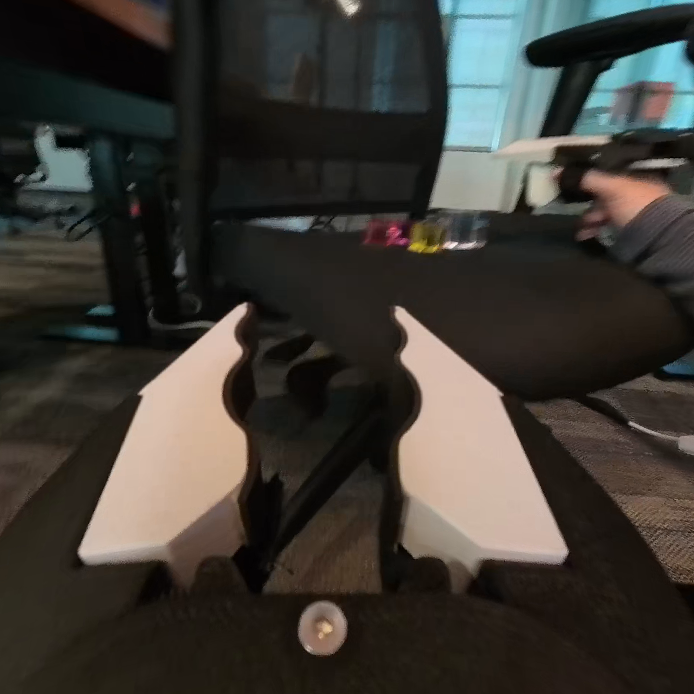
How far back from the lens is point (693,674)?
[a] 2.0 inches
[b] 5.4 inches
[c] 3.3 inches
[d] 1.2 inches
[a]
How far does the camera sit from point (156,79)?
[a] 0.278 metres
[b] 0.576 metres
[b]
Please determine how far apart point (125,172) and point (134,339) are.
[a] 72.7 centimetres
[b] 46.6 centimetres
[b]
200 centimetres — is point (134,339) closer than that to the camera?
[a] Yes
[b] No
[a]
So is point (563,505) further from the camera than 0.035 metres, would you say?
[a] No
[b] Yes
[b]
